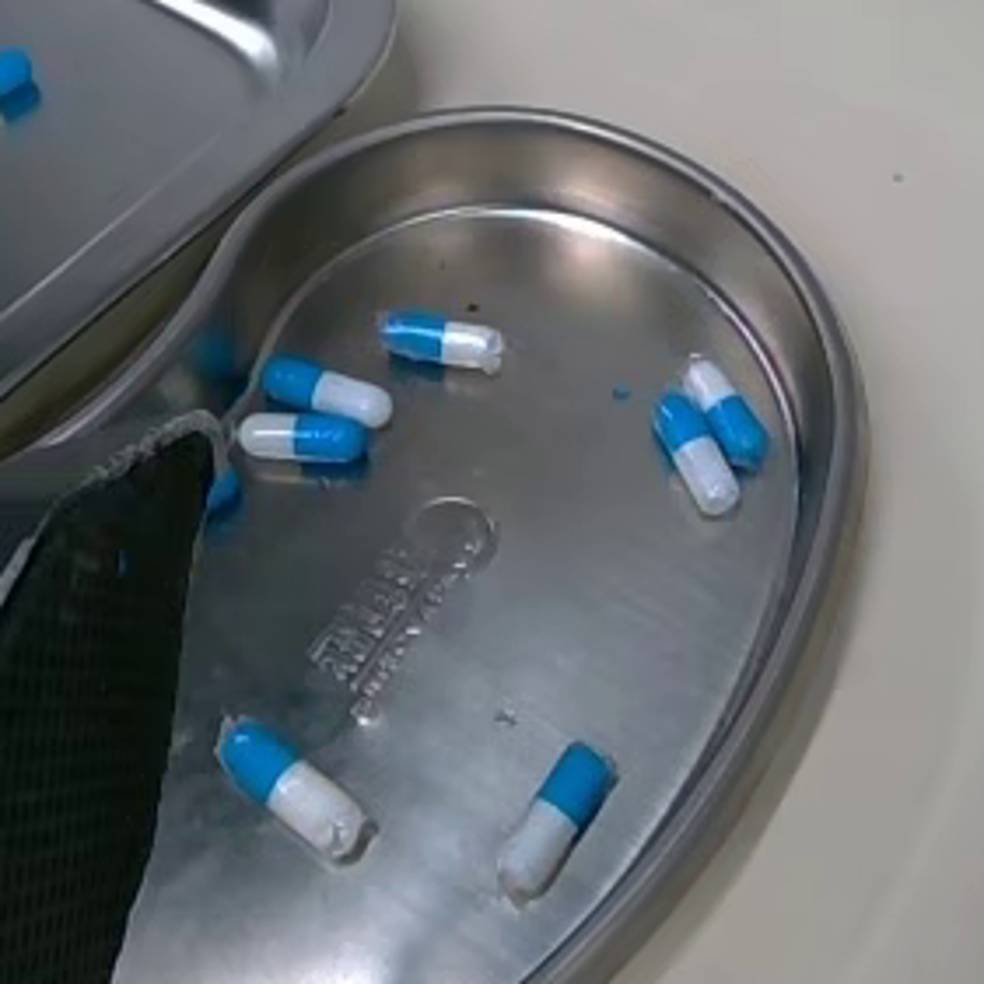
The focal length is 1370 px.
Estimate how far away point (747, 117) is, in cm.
26.6
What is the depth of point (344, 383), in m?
0.22
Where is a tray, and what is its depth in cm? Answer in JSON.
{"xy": [460, 607], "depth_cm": 20.5}
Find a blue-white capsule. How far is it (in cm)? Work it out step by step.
Pixel: (302, 386)
Opposite edges: (263, 375), (389, 407)
Span in pixels = √((389 - 263)² + (407 - 375)²) = 130 px
Real span ≈ 2.2 cm
Depth = focal length · real span / span in pixels = 1370 · 2.2 / 130 = 23.2 cm
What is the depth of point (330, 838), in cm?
18.1
